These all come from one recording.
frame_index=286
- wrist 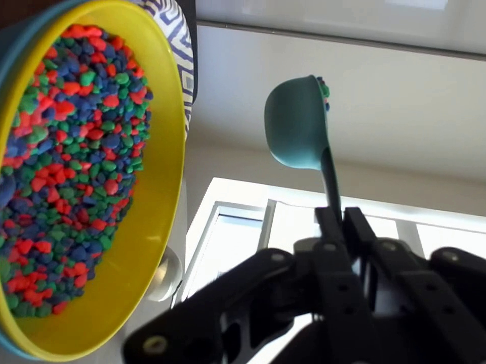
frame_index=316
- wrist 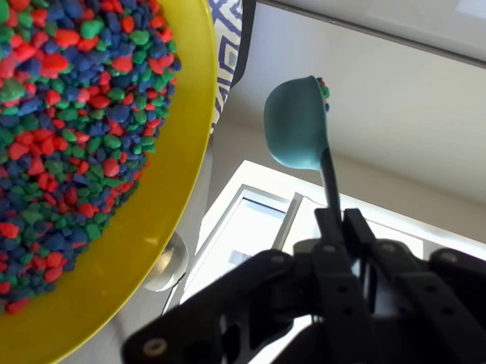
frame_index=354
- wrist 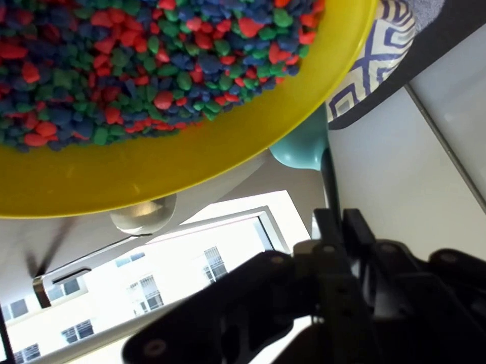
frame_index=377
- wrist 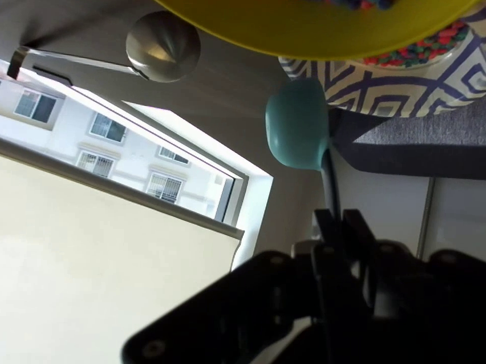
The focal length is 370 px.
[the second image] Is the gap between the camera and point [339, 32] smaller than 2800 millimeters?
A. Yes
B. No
A
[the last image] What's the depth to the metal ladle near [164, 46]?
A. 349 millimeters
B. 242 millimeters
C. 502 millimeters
A
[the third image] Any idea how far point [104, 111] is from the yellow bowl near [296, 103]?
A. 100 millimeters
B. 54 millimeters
A
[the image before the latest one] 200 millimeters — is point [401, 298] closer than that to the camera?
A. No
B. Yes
B
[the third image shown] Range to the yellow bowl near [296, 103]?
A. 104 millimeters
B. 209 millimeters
B
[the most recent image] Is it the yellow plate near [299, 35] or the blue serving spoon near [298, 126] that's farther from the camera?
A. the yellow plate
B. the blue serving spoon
A
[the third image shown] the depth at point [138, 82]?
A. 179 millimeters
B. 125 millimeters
A
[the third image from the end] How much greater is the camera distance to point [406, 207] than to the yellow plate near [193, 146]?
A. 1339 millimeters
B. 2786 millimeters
A
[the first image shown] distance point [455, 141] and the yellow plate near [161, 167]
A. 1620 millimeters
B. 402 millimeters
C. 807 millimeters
A
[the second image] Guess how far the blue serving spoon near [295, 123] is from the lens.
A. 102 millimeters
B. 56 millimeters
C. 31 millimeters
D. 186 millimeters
D
